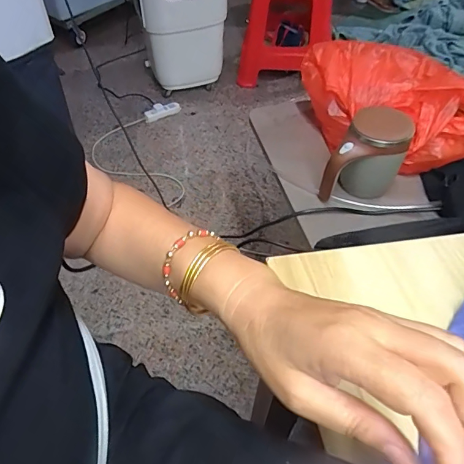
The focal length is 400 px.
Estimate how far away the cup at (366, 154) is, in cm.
65.4
